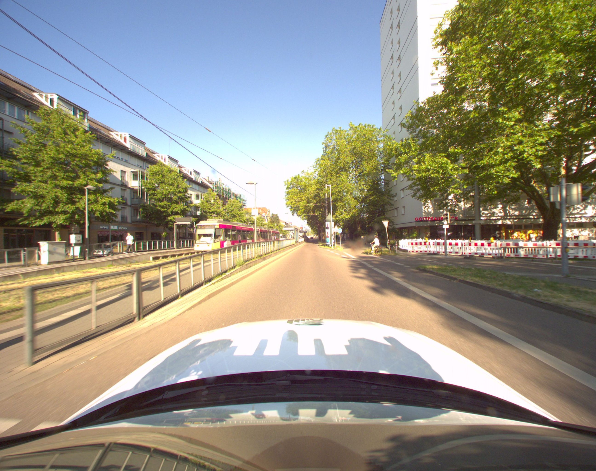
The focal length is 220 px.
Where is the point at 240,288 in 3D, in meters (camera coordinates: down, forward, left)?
(1.73, 7.22, 2.01)

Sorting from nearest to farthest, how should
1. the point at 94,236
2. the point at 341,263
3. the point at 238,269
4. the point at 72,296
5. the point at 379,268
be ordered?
1. the point at 72,296
2. the point at 238,269
3. the point at 379,268
4. the point at 341,263
5. the point at 94,236

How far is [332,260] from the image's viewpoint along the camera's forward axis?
1564 cm

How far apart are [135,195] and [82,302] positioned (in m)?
38.2

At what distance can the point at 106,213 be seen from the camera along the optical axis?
2114 cm

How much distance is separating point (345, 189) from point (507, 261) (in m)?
23.7

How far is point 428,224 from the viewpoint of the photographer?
2823cm

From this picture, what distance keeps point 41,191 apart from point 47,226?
9.61 feet

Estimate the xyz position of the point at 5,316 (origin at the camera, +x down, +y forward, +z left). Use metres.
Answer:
(1.76, 4.83, 6.42)

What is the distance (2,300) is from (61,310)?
3.25m

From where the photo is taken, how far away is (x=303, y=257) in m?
18.7

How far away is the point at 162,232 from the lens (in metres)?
41.9

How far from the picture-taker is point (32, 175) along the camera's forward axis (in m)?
19.1

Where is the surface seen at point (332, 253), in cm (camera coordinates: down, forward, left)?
(200, 2311, -311)

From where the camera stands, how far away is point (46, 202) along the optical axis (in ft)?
59.7

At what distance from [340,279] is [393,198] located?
37342mm

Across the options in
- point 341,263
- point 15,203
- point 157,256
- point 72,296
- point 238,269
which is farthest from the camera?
point 15,203

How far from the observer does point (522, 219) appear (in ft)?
90.3

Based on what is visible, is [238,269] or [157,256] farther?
[157,256]

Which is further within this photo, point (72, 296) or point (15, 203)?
point (15, 203)

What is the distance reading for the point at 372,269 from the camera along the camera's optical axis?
11.1 meters

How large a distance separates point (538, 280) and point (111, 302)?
1249 cm
